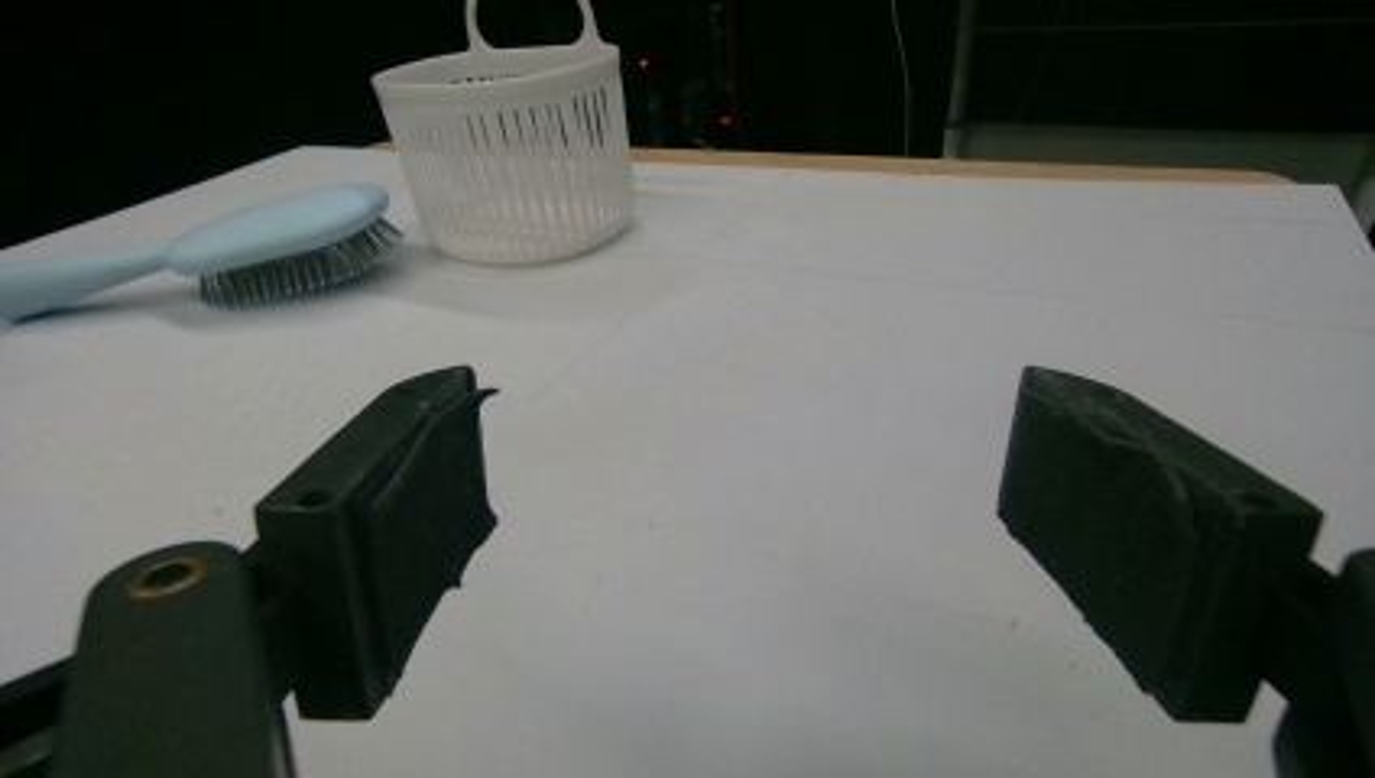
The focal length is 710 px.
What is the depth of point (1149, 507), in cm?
7.3
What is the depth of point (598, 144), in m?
0.357
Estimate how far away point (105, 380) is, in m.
0.319
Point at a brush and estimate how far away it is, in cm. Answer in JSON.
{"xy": [303, 241], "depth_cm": 34.6}
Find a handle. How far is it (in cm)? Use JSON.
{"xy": [43, 283], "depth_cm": 36.9}
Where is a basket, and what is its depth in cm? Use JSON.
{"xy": [504, 115], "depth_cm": 32.5}
